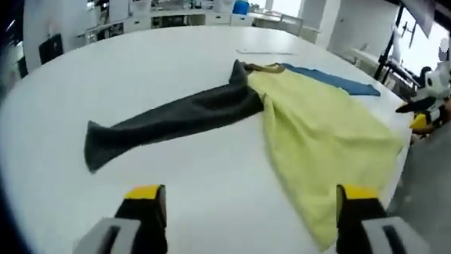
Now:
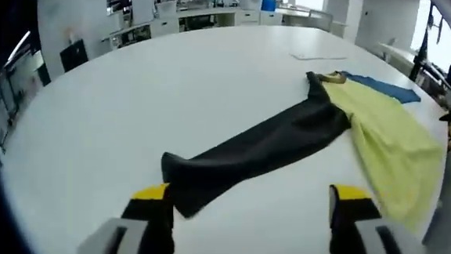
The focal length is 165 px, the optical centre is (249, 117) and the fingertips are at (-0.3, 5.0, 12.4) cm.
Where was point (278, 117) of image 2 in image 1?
[189, 97]
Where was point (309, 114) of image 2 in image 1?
[216, 94]
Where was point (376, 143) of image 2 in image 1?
[294, 126]
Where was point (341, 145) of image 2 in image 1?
[247, 124]
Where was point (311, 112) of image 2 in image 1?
[219, 92]
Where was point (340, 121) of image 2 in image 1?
[251, 102]
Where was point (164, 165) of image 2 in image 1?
[87, 132]
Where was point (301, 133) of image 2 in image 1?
[202, 109]
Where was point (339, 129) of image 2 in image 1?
[250, 110]
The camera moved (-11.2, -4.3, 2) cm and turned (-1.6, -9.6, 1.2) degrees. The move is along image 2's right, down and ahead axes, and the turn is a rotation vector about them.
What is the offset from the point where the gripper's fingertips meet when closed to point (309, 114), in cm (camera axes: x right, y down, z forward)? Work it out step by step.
In image 1: (216, 94)
Lens distortion: small
With the camera's turn undone = (216, 94) rotated by (1.6, 9.6, -1.2) degrees = (243, 90)
Shift in x = 243 − 309 = -66 px
Pixels from centre = 243 − 249 = -6 px
Depth = (focal length × move right − pixels from centre × move ahead) ÷ shift = (165 × (-11.2) − (-6) × 2) ÷ (-66) = (-1848 − (-12)) ÷ (-66) = -1836 ÷ (-66) = 27.8 cm
Right of the camera ≈ 10.7 cm
Down from the camera ≈ -0.4 cm
Offset = (right, down, depth) − fingertips = (10.7, -0.4, 27.8) − (-0.3, 5.0, 12.4) = (11.0, -5.4, 15.4) cm
Would the fingertips close on that exact spot? no
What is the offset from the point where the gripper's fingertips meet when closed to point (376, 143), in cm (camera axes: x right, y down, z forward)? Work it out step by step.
In image 1: (294, 126)
Lens distortion: too large to triangulate
Depth by eye ≈ 23.3 cm
Right of the camera ≈ 23.1 cm
Down from the camera ≈ 4.7 cm
Offset = (right, down, depth) − fingertips = (23.1, 4.7, 23.3) − (-0.3, 5.0, 12.4) = (23.4, -0.3, 10.9) cm
Would the fingertips close on that exact spot? no
